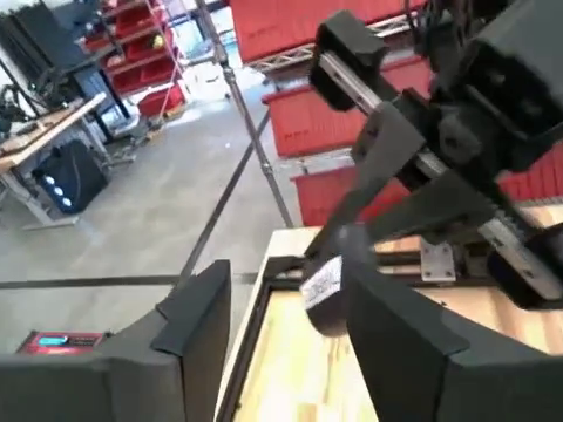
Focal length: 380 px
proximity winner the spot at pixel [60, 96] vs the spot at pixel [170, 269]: the spot at pixel [170, 269]
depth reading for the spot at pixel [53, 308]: 2.28 metres
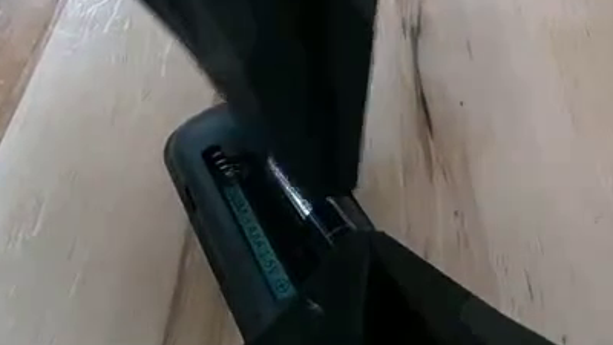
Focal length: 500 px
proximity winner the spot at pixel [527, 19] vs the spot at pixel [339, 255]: the spot at pixel [339, 255]
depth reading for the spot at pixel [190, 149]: 0.14 metres
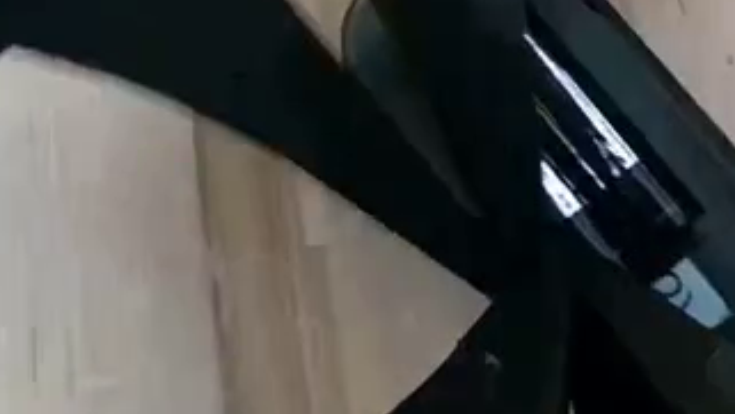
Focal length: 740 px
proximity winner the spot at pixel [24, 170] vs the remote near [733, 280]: the remote near [733, 280]
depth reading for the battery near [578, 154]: 0.10 metres
